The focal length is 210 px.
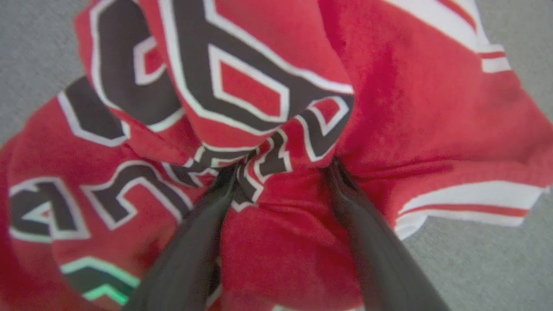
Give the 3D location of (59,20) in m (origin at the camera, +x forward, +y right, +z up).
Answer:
(0.087, -0.097, 0.056)

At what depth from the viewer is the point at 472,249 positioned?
9.2cm

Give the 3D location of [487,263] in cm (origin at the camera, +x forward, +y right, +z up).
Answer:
(9.3, 9.9, -5.5)

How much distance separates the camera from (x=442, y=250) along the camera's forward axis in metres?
0.090

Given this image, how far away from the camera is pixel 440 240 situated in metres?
0.090

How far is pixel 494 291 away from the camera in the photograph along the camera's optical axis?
94 millimetres

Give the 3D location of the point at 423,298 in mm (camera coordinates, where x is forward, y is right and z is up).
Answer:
(48, 35, -36)

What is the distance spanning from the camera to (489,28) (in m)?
0.100

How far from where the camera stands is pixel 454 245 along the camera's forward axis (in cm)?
9.1

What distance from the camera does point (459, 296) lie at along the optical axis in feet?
0.300

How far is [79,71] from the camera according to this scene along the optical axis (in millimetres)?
86

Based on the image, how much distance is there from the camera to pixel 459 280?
91 millimetres
